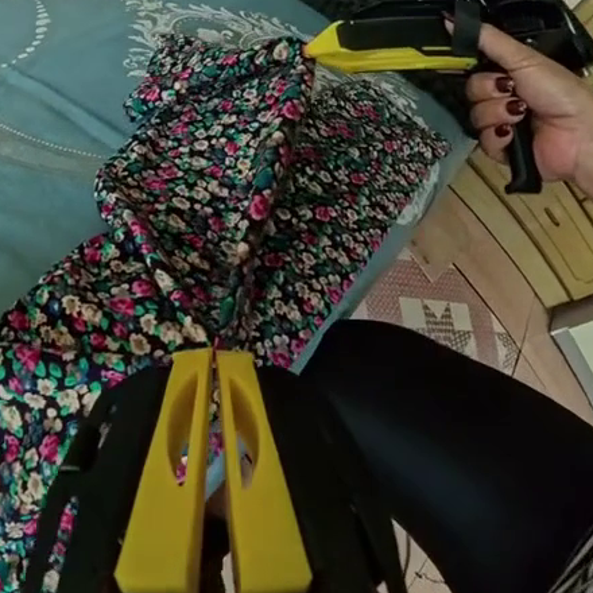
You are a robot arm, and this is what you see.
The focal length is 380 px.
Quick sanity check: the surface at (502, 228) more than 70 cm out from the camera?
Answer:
yes
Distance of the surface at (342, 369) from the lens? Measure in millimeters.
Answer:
368 mm
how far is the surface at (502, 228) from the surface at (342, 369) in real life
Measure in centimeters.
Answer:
163.7 cm
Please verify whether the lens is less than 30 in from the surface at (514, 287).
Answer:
no
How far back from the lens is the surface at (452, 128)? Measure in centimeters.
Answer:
66.2 cm
